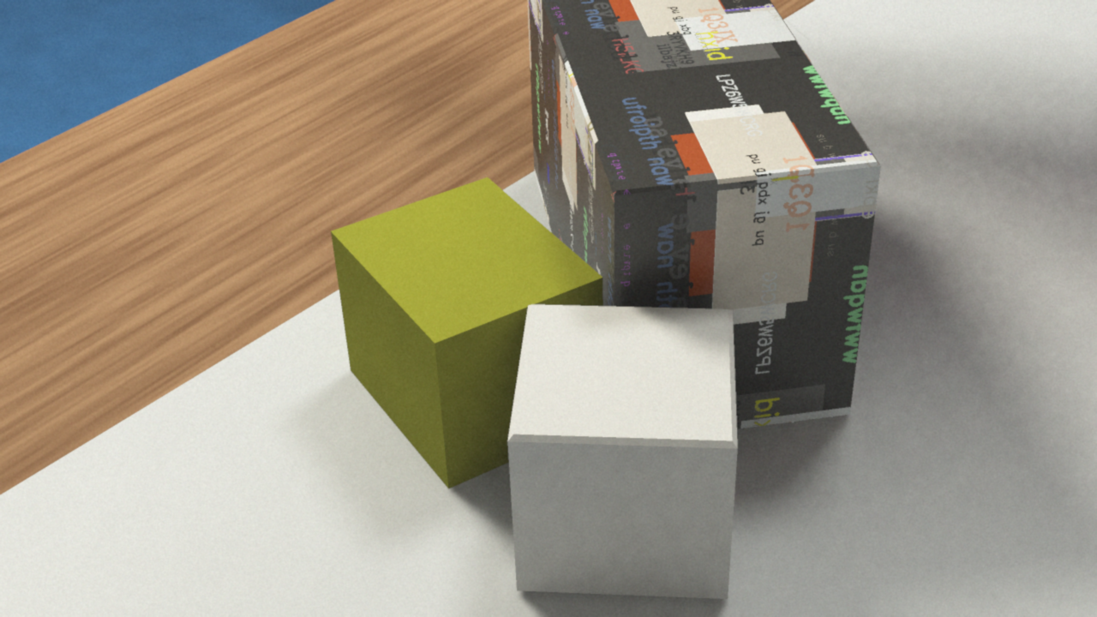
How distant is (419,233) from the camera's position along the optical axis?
0.37 metres

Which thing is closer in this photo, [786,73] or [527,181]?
[786,73]

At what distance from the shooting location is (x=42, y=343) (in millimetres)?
422

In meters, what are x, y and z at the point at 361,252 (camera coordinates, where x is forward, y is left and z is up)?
(0.368, 0.047, 0.014)

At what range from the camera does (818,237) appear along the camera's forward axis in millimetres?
346

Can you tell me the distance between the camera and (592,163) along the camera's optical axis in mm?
355

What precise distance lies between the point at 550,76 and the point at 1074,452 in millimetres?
172

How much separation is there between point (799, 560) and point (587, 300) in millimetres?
80

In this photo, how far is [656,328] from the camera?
33.6 cm

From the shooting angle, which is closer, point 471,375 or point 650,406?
point 650,406

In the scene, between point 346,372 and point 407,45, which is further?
point 407,45

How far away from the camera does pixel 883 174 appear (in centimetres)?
47.7

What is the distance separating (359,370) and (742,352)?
0.344 feet

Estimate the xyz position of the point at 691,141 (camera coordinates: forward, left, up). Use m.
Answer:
(0.346, -0.034, 0.039)

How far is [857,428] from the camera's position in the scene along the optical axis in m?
0.38

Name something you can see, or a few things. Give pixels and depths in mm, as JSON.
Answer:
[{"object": "box", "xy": [710, 182], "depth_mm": 332}]

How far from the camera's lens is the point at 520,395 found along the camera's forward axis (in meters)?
0.32

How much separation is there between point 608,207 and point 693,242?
0.070 feet
